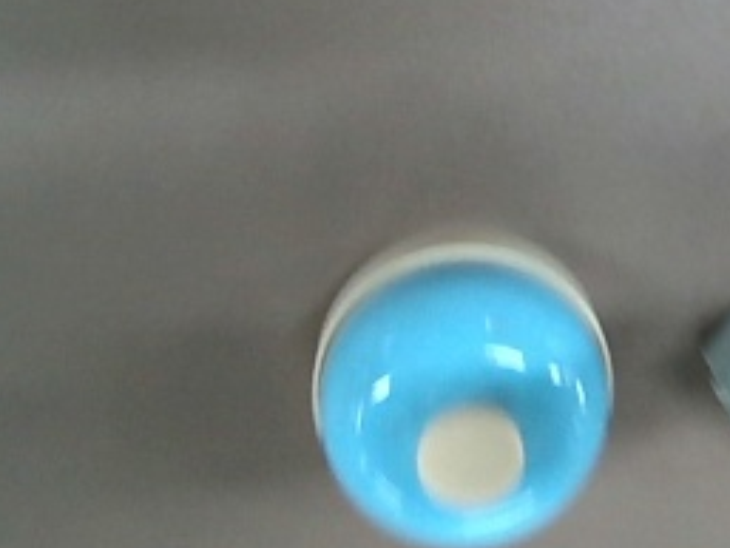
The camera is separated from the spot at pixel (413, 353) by 21 cm.
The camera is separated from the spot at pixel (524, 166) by 23 cm.
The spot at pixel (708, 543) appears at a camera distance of 26 cm.
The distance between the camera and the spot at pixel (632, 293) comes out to 24 cm.
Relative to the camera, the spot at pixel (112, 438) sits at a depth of 25 cm.
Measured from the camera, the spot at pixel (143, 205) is 24 cm away.
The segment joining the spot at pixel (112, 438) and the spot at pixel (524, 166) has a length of 11 cm.
